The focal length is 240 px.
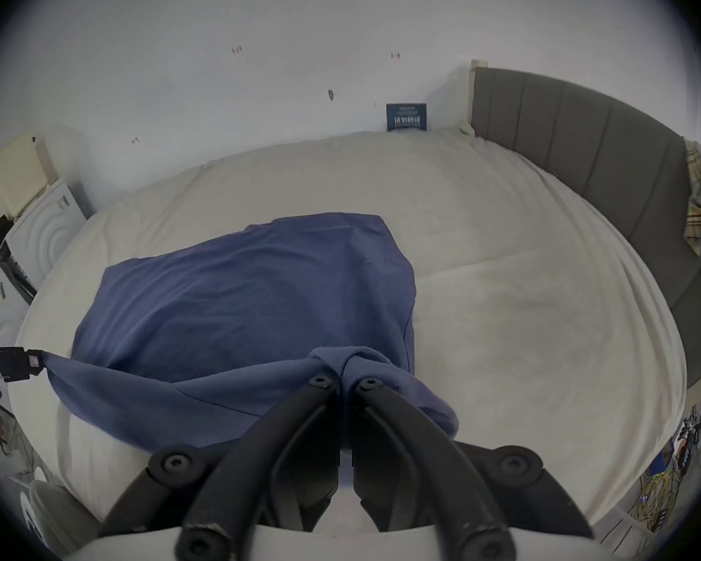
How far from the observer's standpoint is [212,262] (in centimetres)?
35.2

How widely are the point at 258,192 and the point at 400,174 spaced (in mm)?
344

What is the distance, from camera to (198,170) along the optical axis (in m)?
0.767

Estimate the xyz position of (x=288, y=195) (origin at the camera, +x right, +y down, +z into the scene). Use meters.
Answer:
(-0.136, -0.187, 0.487)

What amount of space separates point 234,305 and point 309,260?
0.123 meters

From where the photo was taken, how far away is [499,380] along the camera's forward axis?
205 millimetres

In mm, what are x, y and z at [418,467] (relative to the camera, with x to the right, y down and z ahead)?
(18, 49, 48)

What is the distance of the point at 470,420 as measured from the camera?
7.33 inches

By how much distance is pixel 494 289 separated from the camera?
27.6 centimetres

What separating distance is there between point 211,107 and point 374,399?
3.759 feet

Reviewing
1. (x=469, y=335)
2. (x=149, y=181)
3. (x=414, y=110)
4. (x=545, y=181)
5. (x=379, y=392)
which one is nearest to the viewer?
(x=379, y=392)

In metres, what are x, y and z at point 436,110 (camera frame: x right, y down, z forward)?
(0.378, -0.731, 0.810)

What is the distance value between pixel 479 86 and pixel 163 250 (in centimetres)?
114.6

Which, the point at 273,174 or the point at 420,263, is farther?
the point at 273,174

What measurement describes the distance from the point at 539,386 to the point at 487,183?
1.403 feet

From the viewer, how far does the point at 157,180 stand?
34.51 inches

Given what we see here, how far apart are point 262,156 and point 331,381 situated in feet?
2.850

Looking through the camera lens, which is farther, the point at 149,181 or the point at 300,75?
the point at 149,181

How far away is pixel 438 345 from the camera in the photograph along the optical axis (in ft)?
0.795

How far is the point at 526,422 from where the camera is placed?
0.555ft

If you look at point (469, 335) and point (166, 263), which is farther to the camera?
point (166, 263)

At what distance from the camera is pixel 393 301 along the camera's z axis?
259 millimetres

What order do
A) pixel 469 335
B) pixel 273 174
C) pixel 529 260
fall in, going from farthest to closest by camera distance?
pixel 273 174 → pixel 529 260 → pixel 469 335
